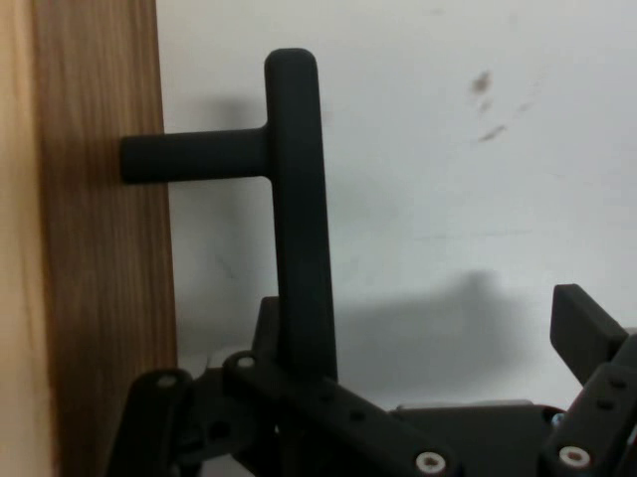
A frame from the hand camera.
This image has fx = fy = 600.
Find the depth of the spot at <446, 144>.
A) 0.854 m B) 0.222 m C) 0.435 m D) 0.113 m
B) 0.222 m
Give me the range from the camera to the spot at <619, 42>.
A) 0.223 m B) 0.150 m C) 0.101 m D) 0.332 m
A) 0.223 m
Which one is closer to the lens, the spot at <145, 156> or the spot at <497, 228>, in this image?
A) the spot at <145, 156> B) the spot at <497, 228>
A) the spot at <145, 156>
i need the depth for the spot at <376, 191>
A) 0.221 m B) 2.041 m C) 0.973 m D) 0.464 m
A) 0.221 m
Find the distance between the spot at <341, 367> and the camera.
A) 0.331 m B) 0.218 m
B) 0.218 m
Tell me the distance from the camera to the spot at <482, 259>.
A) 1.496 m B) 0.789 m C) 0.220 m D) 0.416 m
C) 0.220 m
